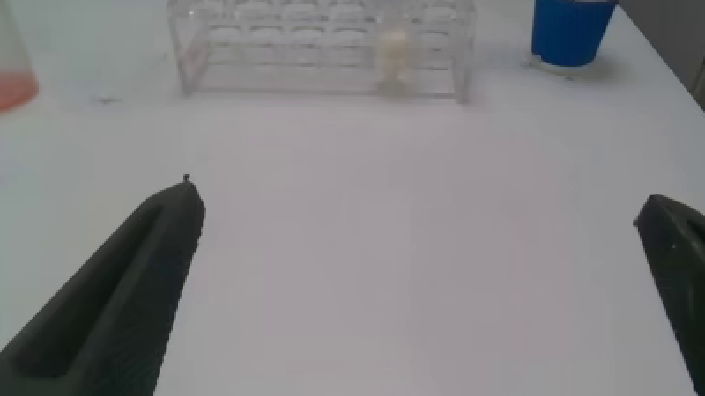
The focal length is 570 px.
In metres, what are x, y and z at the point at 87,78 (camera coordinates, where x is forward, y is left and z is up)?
(0.510, 0.230, 0.103)

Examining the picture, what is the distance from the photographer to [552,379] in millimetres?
279

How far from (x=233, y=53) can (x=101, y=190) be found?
0.163 m

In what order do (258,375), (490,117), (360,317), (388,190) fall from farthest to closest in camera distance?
(490,117)
(388,190)
(360,317)
(258,375)

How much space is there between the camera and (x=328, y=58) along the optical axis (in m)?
0.472

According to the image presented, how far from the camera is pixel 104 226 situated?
0.366 m

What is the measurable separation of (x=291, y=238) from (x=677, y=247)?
27.1 cm

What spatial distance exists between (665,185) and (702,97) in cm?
146.8

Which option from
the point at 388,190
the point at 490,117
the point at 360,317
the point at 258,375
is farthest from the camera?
the point at 490,117

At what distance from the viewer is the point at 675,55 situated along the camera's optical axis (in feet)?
5.085

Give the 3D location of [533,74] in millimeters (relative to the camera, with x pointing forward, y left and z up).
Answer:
(516, -163, 110)

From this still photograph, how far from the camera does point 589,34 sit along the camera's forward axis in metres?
0.493

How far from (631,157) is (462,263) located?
6.91 inches

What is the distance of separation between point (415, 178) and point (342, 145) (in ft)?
0.212

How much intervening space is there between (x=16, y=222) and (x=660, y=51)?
1643 millimetres

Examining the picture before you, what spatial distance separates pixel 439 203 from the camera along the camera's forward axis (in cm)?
38.1

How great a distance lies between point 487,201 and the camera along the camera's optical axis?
1.256 feet

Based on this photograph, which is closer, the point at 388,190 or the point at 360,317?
the point at 360,317

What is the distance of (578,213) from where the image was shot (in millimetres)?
373

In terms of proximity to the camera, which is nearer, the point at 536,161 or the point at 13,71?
the point at 536,161

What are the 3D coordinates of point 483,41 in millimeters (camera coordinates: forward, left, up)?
(566, -129, 153)

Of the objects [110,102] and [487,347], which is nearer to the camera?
[487,347]

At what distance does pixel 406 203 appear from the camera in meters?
0.382
